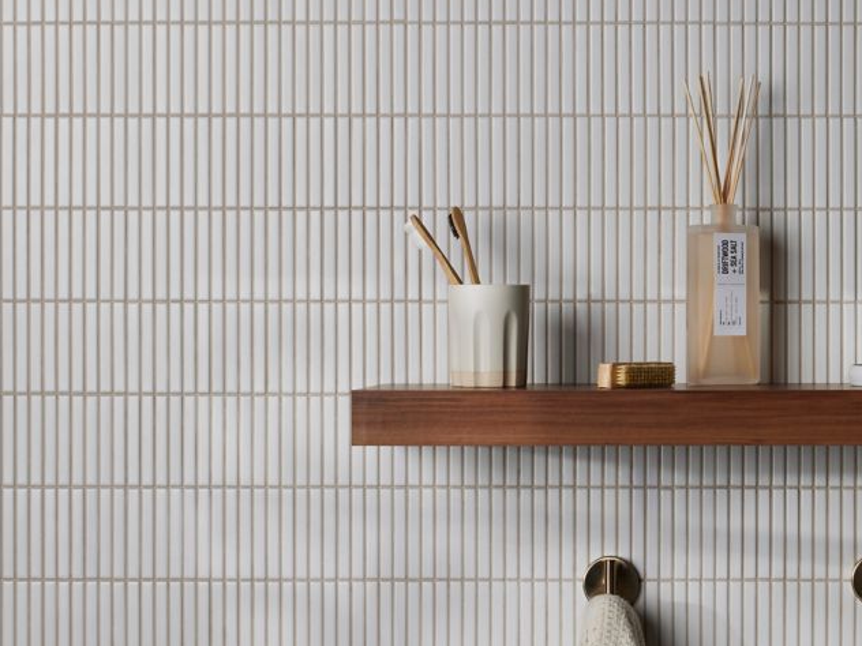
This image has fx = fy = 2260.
[request] What is the depth value of the reed diffuser bottle at [724, 255]?
[reply] approx. 215 cm
[request] Work out how far the reed diffuser stick at [707, 134] is from the camera's viewpoint.
[reply] approx. 222 cm
[request] distance from the reed diffuser stick at [707, 134] to the reed diffuser bottle at [724, 255]?
[reply] approx. 14 cm
[request] Less than 410 cm between the lens and point [27, 209]?
[reply] yep
[request] Does the gap between the lens and point [540, 98] exceed 500 cm?
[reply] nope
[request] What's the camera's distance to point [206, 166]?
[reply] approx. 223 cm
